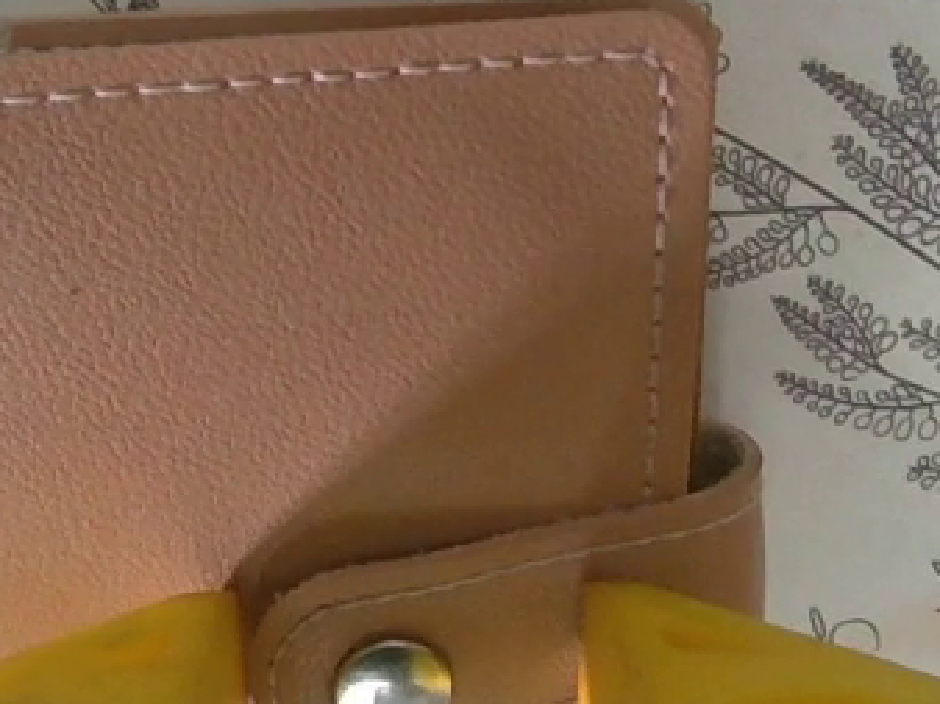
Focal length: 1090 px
Turn this picture through a full turn: is the card holder at pixel (196, 310) then on the left or right of it?
Answer: left
Suppose the card holder at pixel (196, 310) and a cup placed at the exact middle of the image trade positions. Which way does the card holder at pixel (196, 310) travel, left or right?
Answer: right
